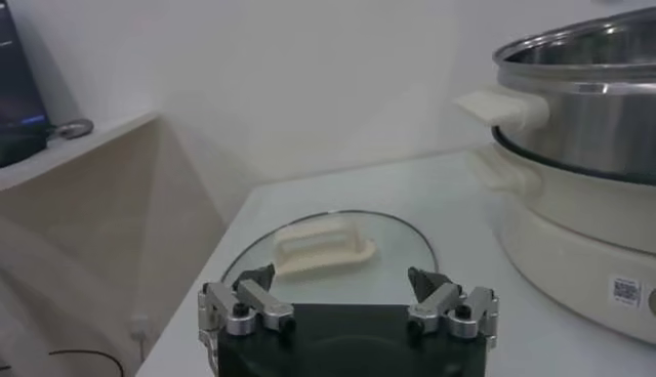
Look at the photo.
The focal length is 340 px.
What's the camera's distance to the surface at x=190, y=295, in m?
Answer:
Approximately 0.446 meters.
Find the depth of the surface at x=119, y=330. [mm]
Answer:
Its depth is about 1011 millimeters.
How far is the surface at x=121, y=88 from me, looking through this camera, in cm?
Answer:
68.4 centimeters from the camera.
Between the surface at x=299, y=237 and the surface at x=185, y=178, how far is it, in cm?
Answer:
47.0 centimeters
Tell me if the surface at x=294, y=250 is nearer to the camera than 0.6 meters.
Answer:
Yes.
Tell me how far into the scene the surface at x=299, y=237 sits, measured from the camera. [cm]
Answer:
40.0 centimeters, roughly.
